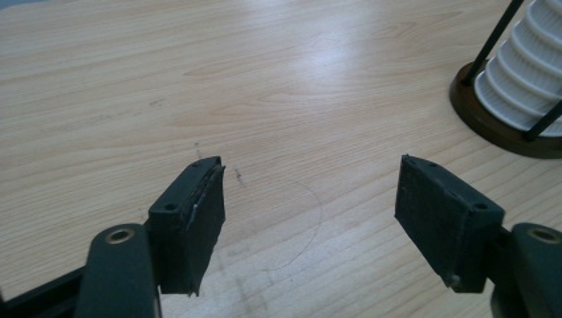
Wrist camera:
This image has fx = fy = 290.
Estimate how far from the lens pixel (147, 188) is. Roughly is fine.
18 centimeters.
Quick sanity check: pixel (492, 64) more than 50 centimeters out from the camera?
No.
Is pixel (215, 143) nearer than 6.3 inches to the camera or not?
No.
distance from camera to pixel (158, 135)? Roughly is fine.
20 centimeters.
